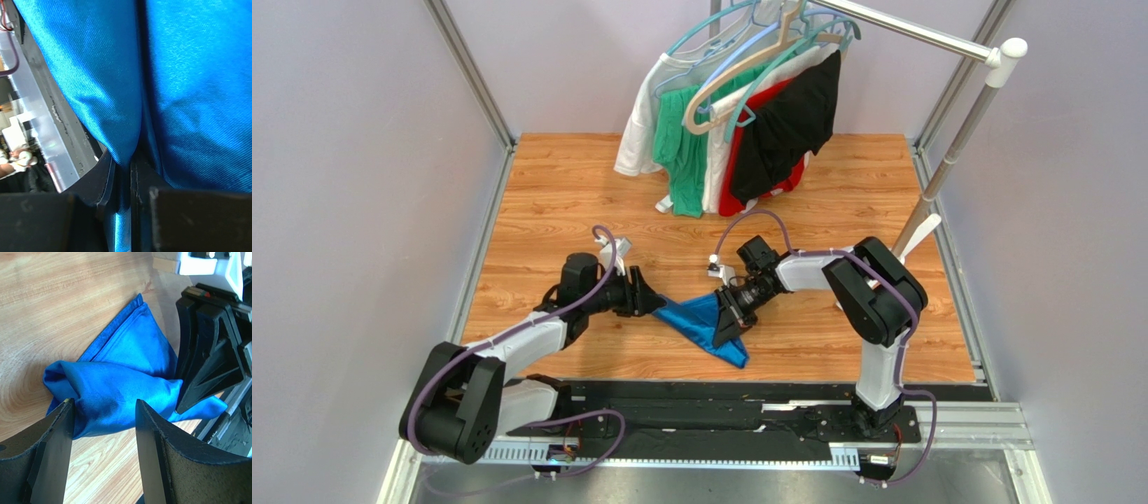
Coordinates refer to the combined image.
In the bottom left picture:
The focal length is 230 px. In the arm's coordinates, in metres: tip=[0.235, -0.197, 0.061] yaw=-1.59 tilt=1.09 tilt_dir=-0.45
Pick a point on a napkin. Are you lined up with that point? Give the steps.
Napkin: pixel (126, 369)
Where the gripper would land if lowered straight down: (84, 404)
Gap right in the picture ≈ 0.060 m
Gap up in the picture ≈ 0.030 m
Picture right, in the arm's axes = (cos(yaw), sin(yaw)) = (cos(-1.59), sin(-1.59)) = (-0.019, -1.000)
Picture up, in the arm's axes = (-sin(yaw), cos(yaw)) = (1.000, -0.019)
Move = gap right × picture right + gap up × picture up = 0.060 × (-0.019, -1.000) + 0.030 × (1.000, -0.019) = (0.029, -0.061) m
Goal = tip + move = (0.235, -0.197) + (0.029, -0.061) = (0.264, -0.258) m
Distance to move = √(0.029² + (-0.061)²) = 0.068 m
Lined up (within 0.02 m)? 0.068 ≥ 0.02, so no
